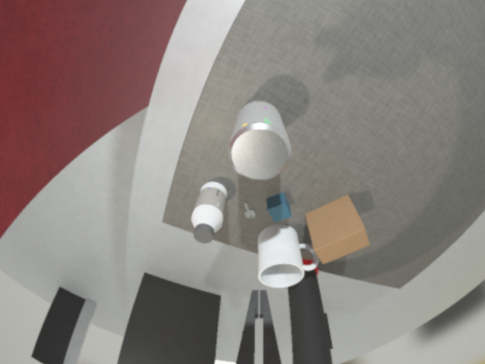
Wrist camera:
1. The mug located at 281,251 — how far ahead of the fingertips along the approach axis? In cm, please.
19.1 cm
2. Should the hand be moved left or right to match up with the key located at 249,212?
left
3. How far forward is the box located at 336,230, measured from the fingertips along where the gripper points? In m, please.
0.192 m
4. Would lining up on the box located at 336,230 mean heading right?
yes
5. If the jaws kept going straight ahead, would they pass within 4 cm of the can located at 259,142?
yes
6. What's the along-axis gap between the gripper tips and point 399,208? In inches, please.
10.5 in
